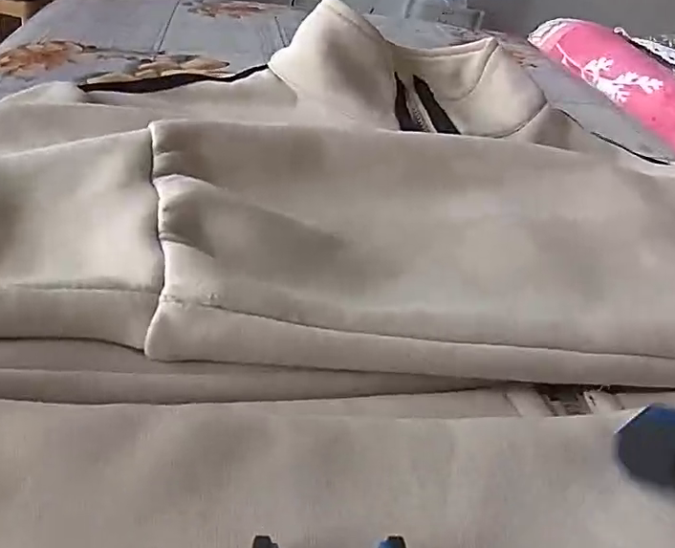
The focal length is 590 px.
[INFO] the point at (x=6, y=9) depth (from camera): 38.6 inches
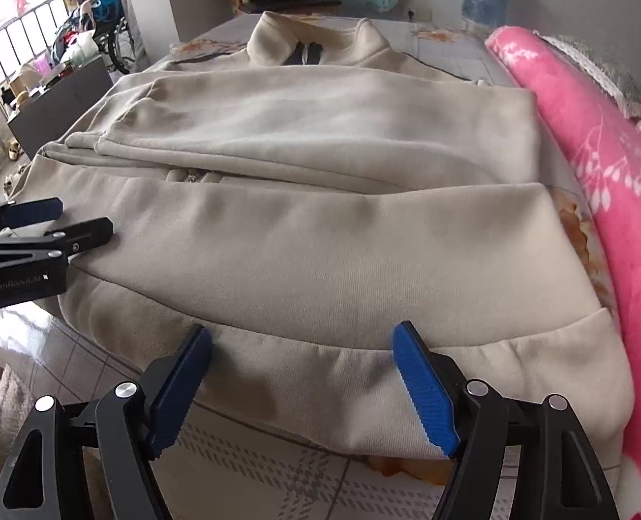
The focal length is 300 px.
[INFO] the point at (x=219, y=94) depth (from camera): 9.9 inches
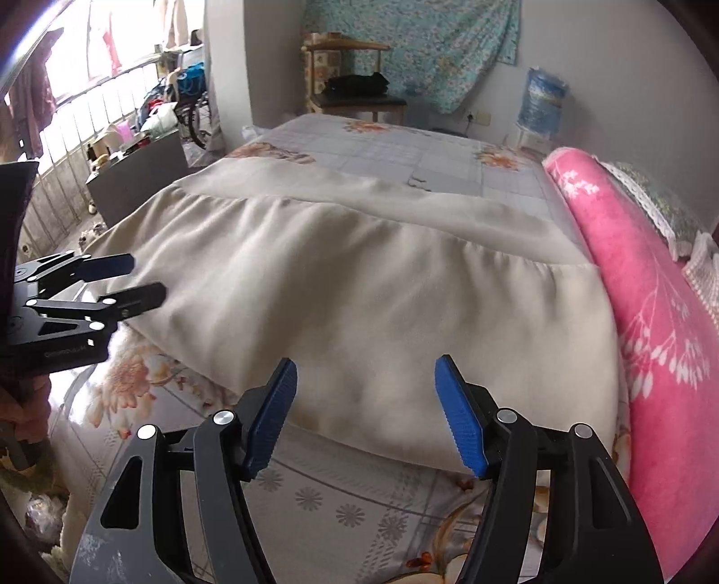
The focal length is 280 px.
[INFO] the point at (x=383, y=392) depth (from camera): 5.3 inches
